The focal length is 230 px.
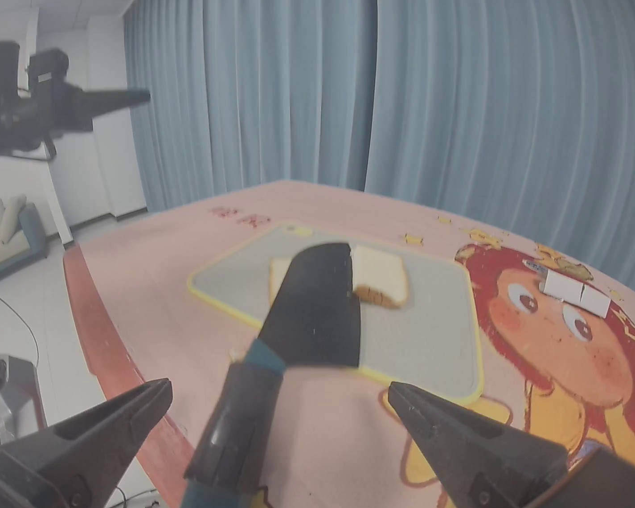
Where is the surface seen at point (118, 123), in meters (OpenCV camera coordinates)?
(-2.361, -1.684, 2.014)

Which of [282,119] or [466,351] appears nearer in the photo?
[466,351]

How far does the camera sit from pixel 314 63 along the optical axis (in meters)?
0.931

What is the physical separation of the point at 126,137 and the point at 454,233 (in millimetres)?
3452

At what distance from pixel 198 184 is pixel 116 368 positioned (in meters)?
1.982

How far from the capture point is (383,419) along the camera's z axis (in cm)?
10.7

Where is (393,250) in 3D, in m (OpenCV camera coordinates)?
(0.094, -0.005, 0.287)

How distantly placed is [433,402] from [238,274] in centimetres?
19.0

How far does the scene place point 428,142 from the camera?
83.8cm

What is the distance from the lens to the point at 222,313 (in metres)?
0.169

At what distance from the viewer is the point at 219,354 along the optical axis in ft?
0.442

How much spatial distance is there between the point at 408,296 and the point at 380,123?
0.893m

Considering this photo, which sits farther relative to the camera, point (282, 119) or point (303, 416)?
point (282, 119)

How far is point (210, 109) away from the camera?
1.362m

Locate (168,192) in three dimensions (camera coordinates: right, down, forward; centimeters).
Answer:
(-157.0, -69.0, 213.5)

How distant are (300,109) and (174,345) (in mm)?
1234

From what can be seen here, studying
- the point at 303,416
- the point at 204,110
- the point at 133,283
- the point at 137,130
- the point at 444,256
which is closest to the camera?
the point at 303,416

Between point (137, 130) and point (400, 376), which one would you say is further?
point (137, 130)

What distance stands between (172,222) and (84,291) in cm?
20.0

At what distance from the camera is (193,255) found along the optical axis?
24.8 cm

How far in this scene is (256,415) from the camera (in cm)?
8.9

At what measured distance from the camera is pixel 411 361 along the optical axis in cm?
14.1

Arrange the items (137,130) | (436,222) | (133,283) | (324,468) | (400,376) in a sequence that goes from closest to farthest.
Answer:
1. (324,468)
2. (400,376)
3. (133,283)
4. (436,222)
5. (137,130)
